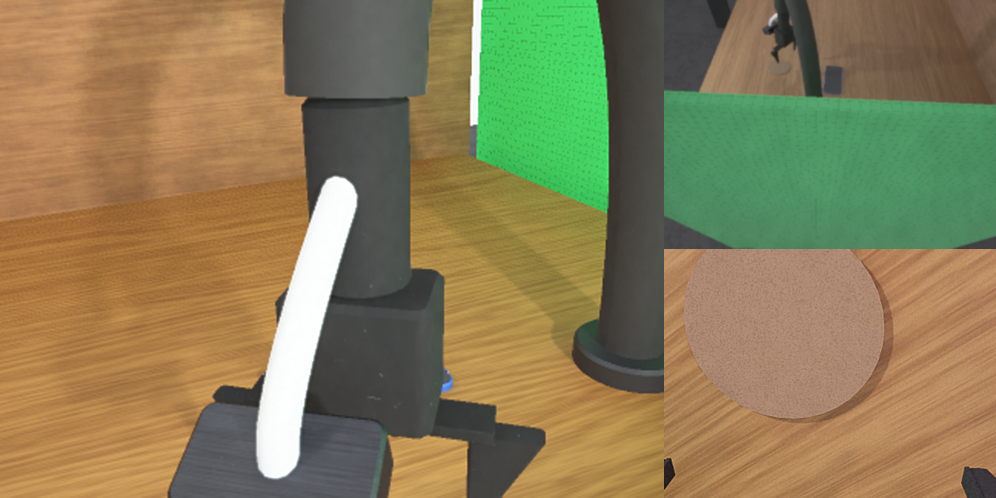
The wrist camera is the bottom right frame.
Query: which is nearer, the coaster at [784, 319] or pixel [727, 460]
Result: coaster at [784, 319]
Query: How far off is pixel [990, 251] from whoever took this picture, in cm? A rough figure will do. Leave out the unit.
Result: 13
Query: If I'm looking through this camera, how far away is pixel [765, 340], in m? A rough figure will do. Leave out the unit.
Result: 0.14
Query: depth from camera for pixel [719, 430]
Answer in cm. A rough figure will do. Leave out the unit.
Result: 17
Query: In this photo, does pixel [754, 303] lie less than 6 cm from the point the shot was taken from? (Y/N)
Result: N
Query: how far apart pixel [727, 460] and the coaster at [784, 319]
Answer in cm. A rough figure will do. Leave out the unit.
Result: 9
